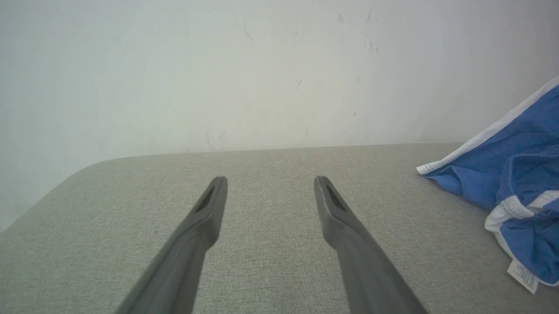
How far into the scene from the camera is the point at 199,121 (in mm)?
548

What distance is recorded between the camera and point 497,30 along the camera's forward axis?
1.654ft

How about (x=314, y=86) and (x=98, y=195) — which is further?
(x=314, y=86)

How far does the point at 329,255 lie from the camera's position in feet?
0.733

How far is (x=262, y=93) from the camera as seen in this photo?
52.8 centimetres

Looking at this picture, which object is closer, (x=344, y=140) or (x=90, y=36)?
(x=90, y=36)

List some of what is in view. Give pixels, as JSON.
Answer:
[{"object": "shorts", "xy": [515, 174]}]

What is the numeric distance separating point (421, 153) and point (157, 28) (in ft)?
1.983

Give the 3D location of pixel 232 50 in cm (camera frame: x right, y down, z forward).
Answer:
(-10.0, -22.3, 47.6)

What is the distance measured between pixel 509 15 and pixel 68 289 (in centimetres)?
95.0

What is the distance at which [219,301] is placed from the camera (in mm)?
188

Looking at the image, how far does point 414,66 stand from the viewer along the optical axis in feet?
1.746

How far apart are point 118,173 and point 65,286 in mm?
227

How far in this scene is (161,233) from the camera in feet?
0.832

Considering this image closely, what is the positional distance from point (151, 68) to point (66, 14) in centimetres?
18.5

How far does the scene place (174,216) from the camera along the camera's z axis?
0.276 meters

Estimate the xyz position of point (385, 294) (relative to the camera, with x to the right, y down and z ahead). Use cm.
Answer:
(2.7, 3.5, 5.3)

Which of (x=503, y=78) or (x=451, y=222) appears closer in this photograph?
(x=451, y=222)
